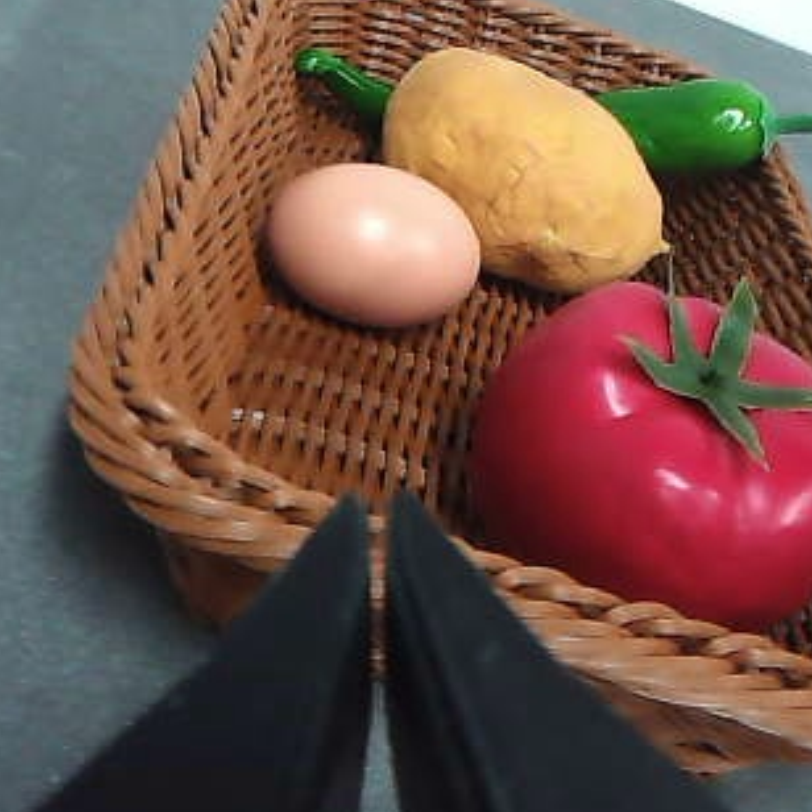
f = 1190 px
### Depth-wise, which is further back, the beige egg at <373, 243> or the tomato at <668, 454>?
The beige egg.

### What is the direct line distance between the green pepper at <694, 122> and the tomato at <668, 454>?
About 19.2 cm.

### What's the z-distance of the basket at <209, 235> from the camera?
About 27.2 cm.

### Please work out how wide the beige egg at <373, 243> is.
About 5.8 cm.

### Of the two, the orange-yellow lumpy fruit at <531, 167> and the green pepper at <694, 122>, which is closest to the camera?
The orange-yellow lumpy fruit.

